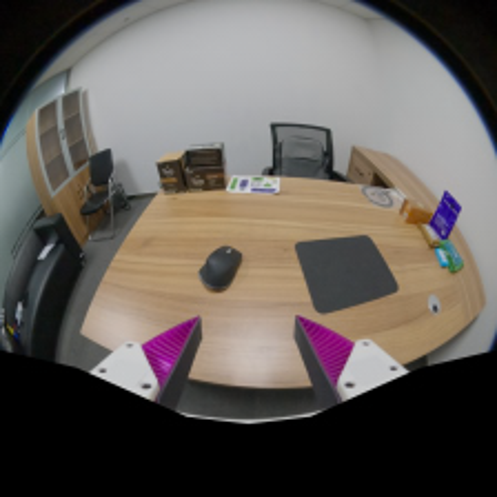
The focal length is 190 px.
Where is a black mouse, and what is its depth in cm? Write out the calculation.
Location: (220, 267)
Opposite edges: (207, 261), (233, 274)
Size in the image = sqrt((233 - 207)^2 + (274 - 261)^2) = 29 px
True size: about 6.2 cm
Depth = focal length * true size / size in the image = 190 * 6.2 / 29 = 40.6 cm
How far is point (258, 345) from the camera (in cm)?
32.8
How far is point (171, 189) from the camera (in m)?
0.696
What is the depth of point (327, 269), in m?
0.440
